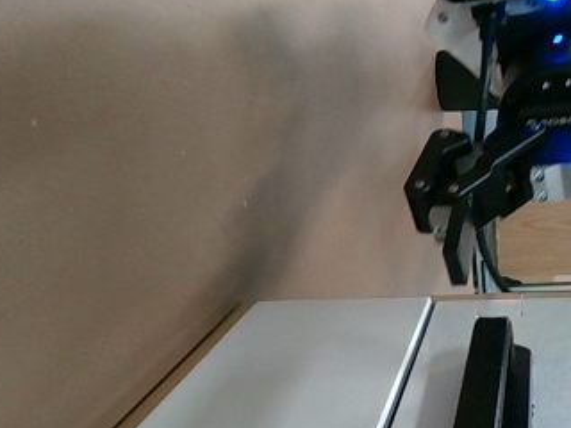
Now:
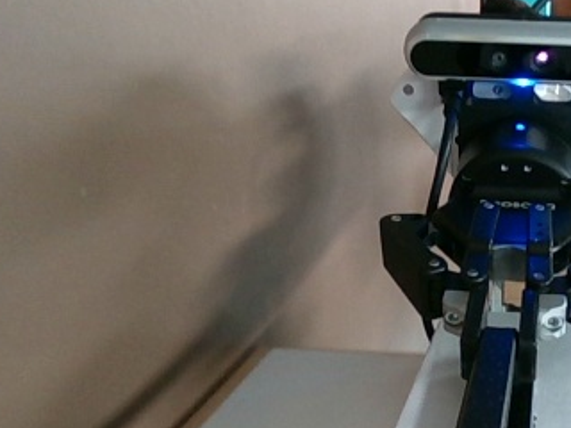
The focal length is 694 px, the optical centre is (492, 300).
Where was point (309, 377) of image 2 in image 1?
[301, 325]
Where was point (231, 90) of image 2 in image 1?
[197, 34]
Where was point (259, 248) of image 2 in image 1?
[241, 202]
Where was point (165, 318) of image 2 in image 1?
[145, 267]
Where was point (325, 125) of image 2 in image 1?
[301, 81]
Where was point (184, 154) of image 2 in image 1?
[152, 97]
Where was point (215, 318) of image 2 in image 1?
[199, 271]
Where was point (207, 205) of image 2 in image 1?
[182, 153]
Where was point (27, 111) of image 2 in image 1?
out of view
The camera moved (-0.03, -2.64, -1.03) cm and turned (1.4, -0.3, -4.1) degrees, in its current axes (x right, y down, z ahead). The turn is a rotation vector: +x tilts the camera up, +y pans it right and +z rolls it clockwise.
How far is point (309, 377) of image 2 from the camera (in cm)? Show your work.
Same point in image 1: (301, 325)
Lens distortion: small
With the camera's turn undone = (301, 325) rotated by (-1.4, 0.3, 4.1) degrees = (303, 328)
Shift in y = 328 − 377 = -49 px
Pixels from centre = 328 − 300 = 28 px
Depth = (focal length × move down − pixels from centre × move ahead) ÷ shift = (694 × (-2.64) − 28 × (-1.03)) ÷ (-49) = (-1832.16 − (-28.84)) ÷ (-49) = -1803.32 ÷ (-49) = 36.8 cm
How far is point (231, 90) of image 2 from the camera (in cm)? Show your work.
Same point in image 1: (197, 34)
Lens distortion: small
With the camera's turn undone = (197, 34) rotated by (-1.4, 0.3, 4.1) degrees = (223, 34)
Shift in y = 34 − 90 = -56 px
Pixels from centre = 34 − 300 = -266 px
Depth = (focal length × move down − pixels from centre × move ahead) ÷ shift = (694 × (-2.64) − (-266) × (-1.03)) ÷ (-56) = (-1832.16 − 273.98) ÷ (-56) = -2106.14 ÷ (-56) = 37.6 cm
